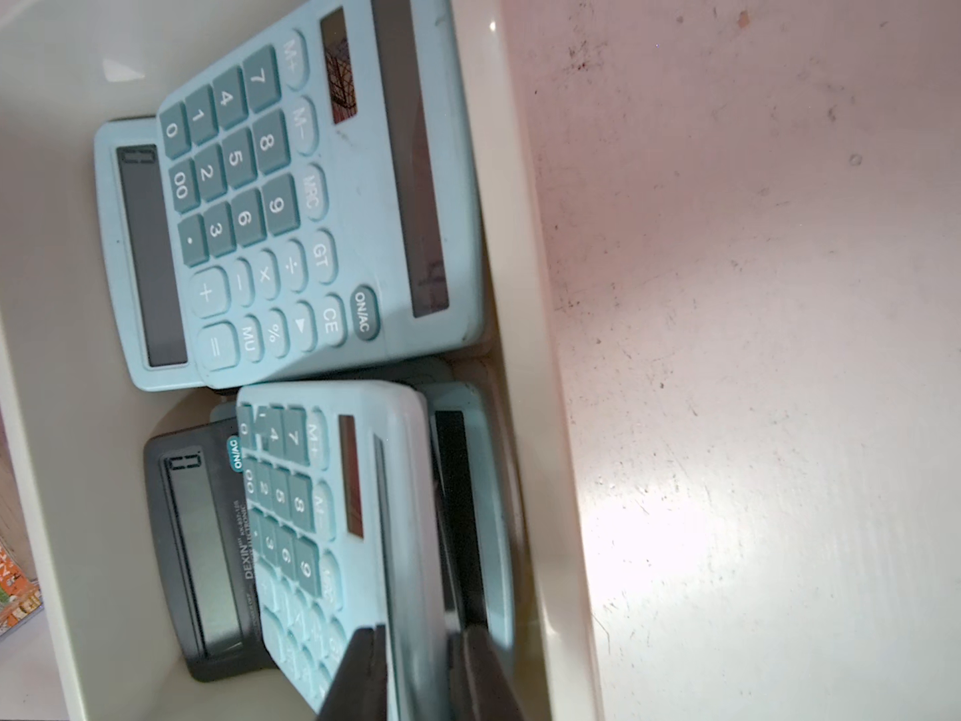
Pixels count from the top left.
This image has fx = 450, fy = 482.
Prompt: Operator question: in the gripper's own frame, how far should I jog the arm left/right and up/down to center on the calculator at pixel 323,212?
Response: It's 3.9 centimeters left and 7.2 centimeters up.

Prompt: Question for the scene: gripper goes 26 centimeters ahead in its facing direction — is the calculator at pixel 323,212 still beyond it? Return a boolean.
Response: False

